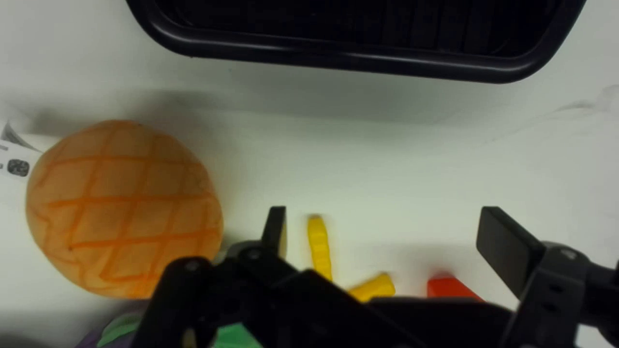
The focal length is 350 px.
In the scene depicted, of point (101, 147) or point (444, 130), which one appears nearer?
point (101, 147)

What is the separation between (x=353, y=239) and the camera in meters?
0.25

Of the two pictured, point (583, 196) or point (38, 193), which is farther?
point (583, 196)

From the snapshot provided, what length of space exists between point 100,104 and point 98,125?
0.180ft

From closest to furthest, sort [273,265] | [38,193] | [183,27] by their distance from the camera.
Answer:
[273,265], [38,193], [183,27]

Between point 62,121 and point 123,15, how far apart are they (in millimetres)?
76

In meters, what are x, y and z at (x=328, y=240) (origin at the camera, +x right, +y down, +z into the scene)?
(0.012, 0.046, 0.250)

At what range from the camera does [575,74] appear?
9.13 inches

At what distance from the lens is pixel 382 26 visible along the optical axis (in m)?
0.21

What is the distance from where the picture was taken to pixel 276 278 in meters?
0.10

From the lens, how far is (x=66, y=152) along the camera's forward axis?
15.9cm

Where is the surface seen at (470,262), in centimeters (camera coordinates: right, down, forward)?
(11.7, 6.4, 26.1)

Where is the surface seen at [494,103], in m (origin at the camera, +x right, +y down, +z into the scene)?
(0.120, -0.047, 0.233)

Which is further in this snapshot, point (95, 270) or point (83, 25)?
point (83, 25)

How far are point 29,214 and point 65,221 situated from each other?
2.0 cm

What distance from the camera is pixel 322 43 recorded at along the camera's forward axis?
19.5cm

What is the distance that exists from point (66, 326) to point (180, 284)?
22.3cm

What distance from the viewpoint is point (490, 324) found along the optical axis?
0.288 feet

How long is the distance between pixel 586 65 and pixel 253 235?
247mm

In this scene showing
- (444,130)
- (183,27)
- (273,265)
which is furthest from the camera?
(444,130)

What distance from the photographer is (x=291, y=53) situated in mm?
193

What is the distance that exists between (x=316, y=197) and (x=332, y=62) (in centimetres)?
9.1

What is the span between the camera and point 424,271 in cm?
26.1
